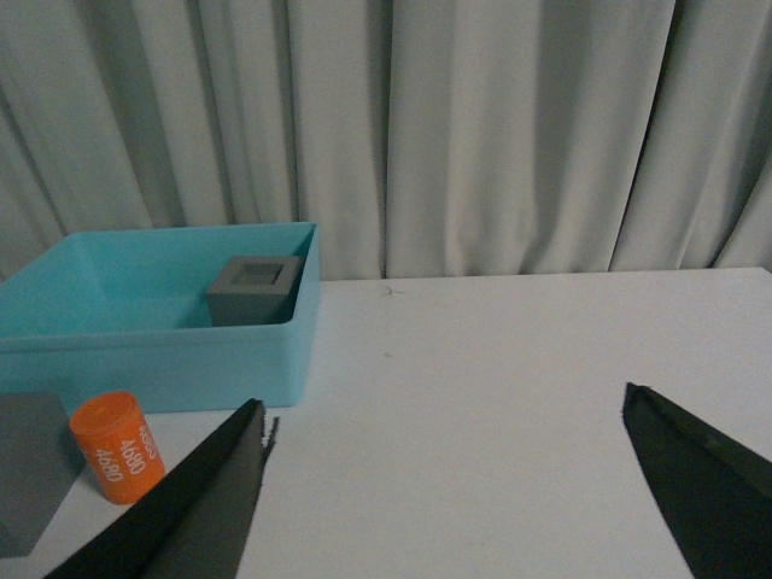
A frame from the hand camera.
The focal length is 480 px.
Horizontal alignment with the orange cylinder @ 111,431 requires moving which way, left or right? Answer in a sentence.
To center on the orange cylinder @ 111,431, the arm must translate left.
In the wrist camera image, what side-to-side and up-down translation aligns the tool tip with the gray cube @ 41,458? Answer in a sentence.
Aiming the tool tip at the gray cube @ 41,458 without moving forward requires 10.8 in left and 8.7 in down.
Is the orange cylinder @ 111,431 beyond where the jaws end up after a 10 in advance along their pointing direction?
No.
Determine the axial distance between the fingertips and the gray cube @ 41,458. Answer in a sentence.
Along the gripper's pointing direction, the gray cube @ 41,458 lies ahead of the fingertips by 6.9 in.
